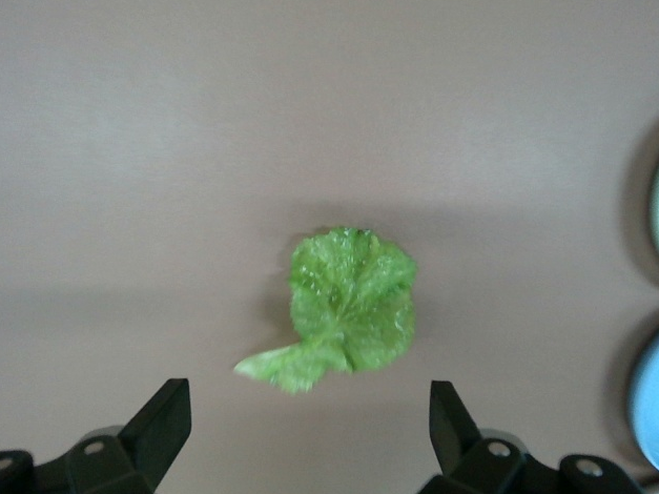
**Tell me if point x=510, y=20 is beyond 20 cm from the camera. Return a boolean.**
true

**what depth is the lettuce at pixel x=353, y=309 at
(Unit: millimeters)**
Estimated at 338 mm.

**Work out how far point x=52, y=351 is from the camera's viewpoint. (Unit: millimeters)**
Point x=52, y=351 sits about 319 mm away.

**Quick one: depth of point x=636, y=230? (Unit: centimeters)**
Around 38.2 cm.

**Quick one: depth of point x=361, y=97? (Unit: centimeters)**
Its depth is about 32.3 cm.

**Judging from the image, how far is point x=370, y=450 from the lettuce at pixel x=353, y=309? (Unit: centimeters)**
About 14.5 cm apart.

